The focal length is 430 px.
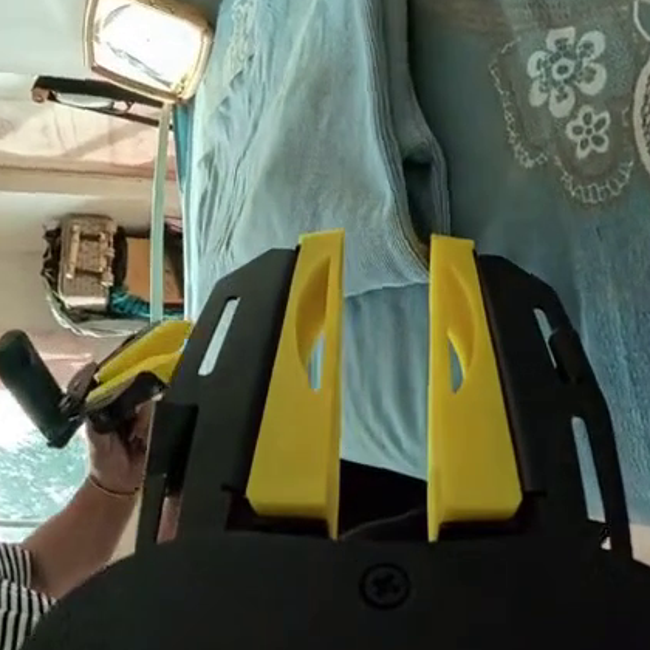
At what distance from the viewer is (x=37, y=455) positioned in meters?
2.88

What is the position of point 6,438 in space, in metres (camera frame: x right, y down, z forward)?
(-2.395, 0.925, 2.783)

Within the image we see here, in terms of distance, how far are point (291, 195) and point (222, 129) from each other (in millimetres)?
493

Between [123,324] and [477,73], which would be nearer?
[477,73]

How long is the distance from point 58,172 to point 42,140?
366mm

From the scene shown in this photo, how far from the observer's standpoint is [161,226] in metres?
1.18

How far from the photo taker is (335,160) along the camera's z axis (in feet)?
0.75

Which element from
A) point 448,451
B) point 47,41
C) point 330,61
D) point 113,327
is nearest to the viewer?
point 448,451

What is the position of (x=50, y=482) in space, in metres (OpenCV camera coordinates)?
(-2.102, 1.248, 2.906)

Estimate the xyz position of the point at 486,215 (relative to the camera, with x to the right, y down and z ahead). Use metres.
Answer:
(0.065, -0.043, 0.162)

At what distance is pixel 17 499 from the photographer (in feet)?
9.18

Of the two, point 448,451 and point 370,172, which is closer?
point 448,451

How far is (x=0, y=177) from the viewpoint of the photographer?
183.2 centimetres

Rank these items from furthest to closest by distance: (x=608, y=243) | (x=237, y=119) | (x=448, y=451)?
(x=237, y=119) → (x=608, y=243) → (x=448, y=451)

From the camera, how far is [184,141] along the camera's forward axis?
119.3cm

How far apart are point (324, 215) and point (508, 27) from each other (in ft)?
0.44

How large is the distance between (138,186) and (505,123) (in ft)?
7.81

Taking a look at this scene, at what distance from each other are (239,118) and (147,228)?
222.6cm

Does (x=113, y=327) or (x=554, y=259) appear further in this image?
(x=113, y=327)

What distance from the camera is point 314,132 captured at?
25.5 cm

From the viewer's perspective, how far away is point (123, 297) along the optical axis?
7.963ft

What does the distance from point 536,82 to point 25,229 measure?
303.0 centimetres

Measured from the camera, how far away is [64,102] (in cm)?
124.9
